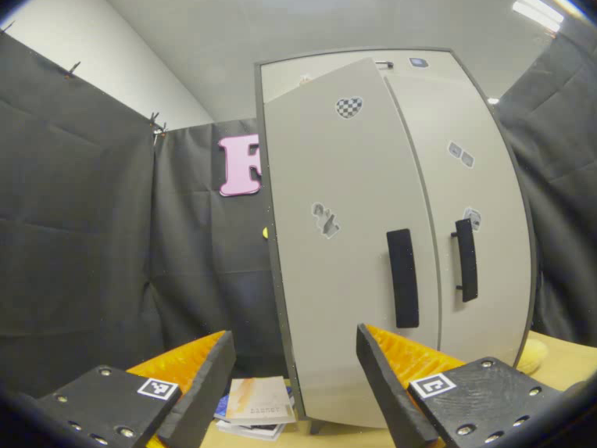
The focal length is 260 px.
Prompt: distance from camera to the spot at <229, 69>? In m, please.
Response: 2.103 m

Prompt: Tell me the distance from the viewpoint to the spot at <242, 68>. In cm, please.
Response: 209.5 cm

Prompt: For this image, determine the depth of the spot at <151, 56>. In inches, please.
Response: 63.5 in

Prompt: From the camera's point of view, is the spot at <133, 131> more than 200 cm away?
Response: no

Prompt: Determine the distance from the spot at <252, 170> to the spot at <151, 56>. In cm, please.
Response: 210.0 cm

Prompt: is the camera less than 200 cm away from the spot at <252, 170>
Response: yes

